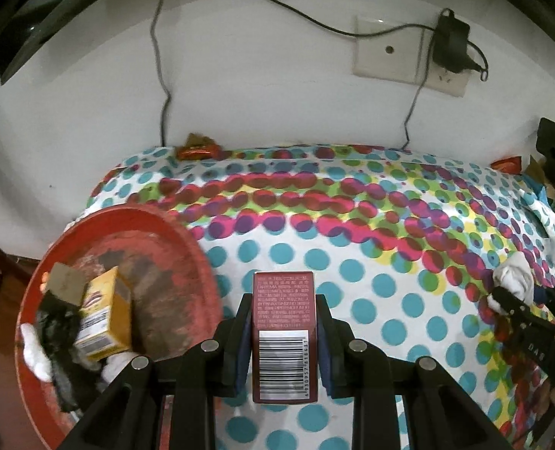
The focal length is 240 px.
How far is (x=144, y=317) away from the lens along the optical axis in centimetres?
19.6

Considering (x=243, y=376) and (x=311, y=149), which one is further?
(x=311, y=149)

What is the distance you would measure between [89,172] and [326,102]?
0.502 metres

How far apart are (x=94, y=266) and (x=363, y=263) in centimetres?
32.7

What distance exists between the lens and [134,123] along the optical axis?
31.5cm

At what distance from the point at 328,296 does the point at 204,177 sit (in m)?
0.229

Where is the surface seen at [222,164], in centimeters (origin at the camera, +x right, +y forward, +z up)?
(-7.9, 32.9, 8.9)

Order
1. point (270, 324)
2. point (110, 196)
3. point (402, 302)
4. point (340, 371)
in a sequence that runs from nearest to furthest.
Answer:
1. point (340, 371)
2. point (270, 324)
3. point (402, 302)
4. point (110, 196)

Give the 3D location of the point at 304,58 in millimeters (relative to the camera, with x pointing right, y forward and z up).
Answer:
(31, 239, 210)

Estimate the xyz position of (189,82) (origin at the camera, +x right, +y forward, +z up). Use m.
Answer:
(-0.123, 0.269, 0.201)

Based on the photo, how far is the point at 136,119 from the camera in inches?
12.22

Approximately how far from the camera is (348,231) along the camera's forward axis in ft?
0.789

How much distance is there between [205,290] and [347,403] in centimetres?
14.5

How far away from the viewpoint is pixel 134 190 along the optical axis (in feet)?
0.939

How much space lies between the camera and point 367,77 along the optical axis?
0.809 ft

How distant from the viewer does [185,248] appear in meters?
0.214

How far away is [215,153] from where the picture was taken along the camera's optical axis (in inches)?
13.55

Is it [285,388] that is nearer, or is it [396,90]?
[285,388]

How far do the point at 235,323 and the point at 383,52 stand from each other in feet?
1.041

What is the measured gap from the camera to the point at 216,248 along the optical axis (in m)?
0.241

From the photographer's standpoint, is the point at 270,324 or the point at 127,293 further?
the point at 127,293

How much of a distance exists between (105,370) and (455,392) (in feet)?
0.770

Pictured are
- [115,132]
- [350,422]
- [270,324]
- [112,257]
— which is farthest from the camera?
[115,132]
